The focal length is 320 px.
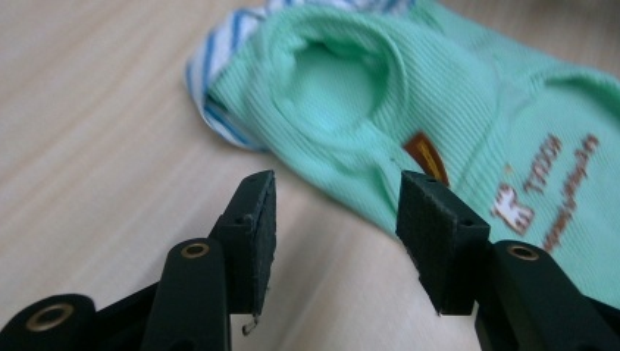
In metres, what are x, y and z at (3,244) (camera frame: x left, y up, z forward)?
(0.128, -0.029, 0.133)

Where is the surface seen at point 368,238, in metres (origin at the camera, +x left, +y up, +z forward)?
(-0.027, -0.030, 0.149)

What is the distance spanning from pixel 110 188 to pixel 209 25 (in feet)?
0.355

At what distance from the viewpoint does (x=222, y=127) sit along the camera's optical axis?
6.08 inches

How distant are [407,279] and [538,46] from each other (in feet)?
0.601

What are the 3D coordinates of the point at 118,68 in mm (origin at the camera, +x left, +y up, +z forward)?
(103, 58, 171)

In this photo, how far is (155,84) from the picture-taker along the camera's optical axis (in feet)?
0.554

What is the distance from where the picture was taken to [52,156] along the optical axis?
14.9cm

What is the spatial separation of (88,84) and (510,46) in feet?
0.829

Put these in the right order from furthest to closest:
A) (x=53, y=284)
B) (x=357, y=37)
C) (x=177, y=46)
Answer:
(x=177, y=46), (x=357, y=37), (x=53, y=284)

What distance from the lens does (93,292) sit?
0.424 ft

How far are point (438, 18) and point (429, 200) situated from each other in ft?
0.581

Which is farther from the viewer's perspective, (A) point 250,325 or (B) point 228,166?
(B) point 228,166

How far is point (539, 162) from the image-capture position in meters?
0.175

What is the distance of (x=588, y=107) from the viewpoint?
7.63 inches

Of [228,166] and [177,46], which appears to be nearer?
[228,166]

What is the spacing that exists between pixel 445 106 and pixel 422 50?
29 mm

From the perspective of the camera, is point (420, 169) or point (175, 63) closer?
point (420, 169)

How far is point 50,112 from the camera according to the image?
15.7 cm

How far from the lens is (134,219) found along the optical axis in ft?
0.465

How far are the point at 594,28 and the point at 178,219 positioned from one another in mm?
296

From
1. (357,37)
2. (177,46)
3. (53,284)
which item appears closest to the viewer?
(53,284)

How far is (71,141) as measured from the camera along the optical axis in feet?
0.500
